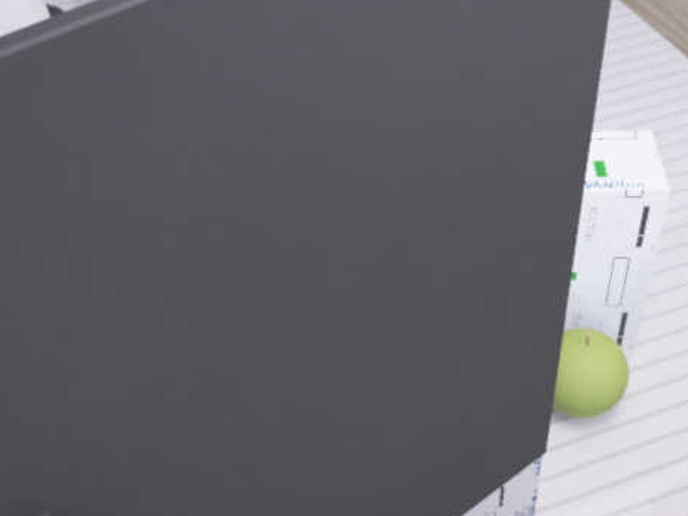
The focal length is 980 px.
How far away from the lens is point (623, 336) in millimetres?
679

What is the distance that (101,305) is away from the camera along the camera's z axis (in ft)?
0.903

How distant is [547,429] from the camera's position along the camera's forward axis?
519mm

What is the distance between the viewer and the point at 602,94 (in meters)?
0.942

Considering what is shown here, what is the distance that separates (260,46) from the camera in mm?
263

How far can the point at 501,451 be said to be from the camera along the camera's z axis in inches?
19.56

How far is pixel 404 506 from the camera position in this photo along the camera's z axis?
1.511ft

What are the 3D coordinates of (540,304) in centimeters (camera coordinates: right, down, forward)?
(8.8, 2.1, 43.9)

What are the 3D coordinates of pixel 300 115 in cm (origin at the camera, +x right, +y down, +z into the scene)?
(-1.2, -4.1, 28.5)

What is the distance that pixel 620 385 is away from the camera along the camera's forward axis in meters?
0.633

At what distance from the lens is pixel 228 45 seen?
0.256 m
